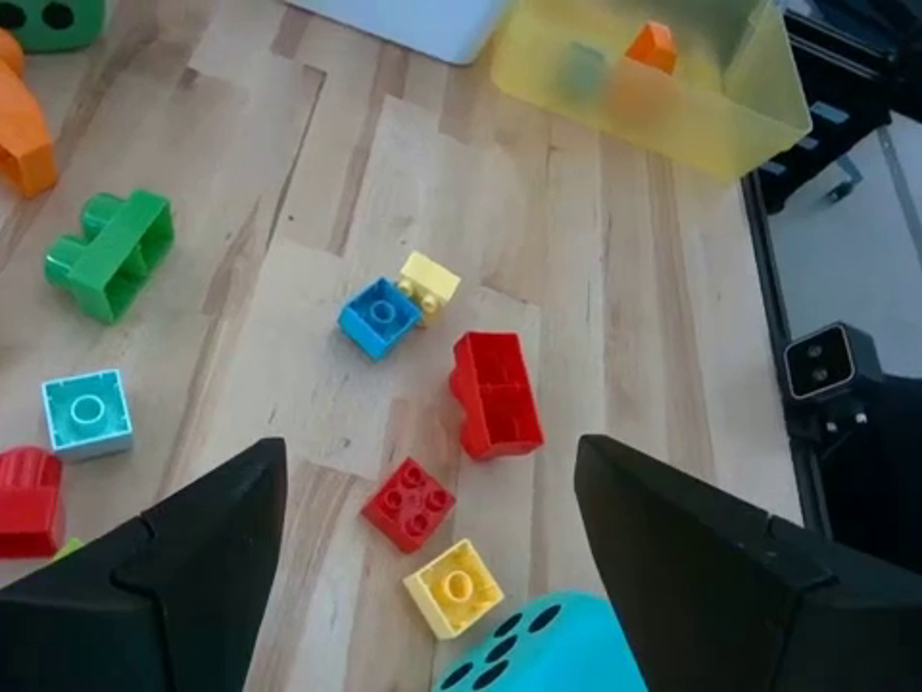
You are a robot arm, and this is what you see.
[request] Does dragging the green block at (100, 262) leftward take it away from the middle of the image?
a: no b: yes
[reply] b
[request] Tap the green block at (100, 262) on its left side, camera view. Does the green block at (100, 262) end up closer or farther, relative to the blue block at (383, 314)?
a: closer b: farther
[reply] a
